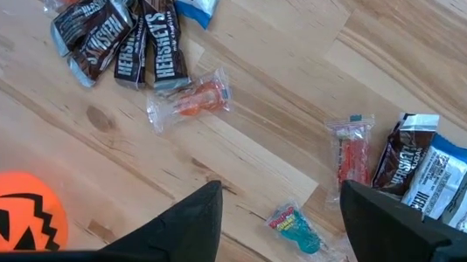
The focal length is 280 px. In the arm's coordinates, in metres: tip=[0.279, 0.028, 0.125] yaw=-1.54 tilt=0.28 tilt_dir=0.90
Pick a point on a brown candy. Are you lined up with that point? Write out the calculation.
Brown candy: at (91, 57)
Spot straight below the gripper: (306, 136)
Offset right in the picture: about -0.184 m
Offset up in the picture: about 0.068 m
Picture right, in the arm's axes = (cos(yaw), sin(yaw)) = (cos(-1.54), sin(-1.54)) = (0.031, -1.000)
Picture up, in the arm's axes = (-sin(yaw), cos(yaw)) = (1.000, 0.031)
Move = offset right * picture right + offset up * picture up = -0.184 * (0.031, -1.000) + 0.068 * (1.000, 0.031) = (0.062, 0.186) m
New position = tip + move = (0.279, 0.028) + (0.062, 0.186) = (0.341, 0.214) m
Length of the move = sqrt(0.062^2 + 0.186^2) = 0.196 m
Lined up (within 0.02 m)? 0.196 >= 0.02, so no
